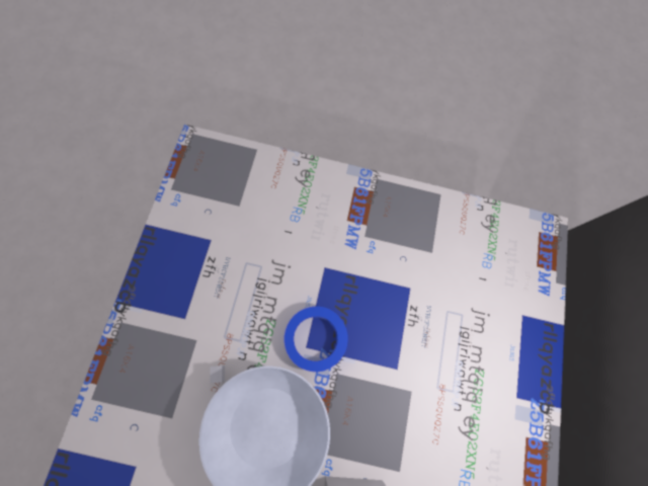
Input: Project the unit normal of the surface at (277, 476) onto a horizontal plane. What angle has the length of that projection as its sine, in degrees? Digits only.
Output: 38
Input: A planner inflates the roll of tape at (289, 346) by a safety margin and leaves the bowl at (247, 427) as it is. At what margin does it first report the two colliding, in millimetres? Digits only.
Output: 17
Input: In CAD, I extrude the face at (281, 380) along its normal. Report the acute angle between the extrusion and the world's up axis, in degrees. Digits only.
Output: 44
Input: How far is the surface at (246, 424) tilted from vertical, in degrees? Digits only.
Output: 90
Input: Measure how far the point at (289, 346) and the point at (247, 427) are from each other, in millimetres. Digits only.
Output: 146
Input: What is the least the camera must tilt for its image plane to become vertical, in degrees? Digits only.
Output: 73
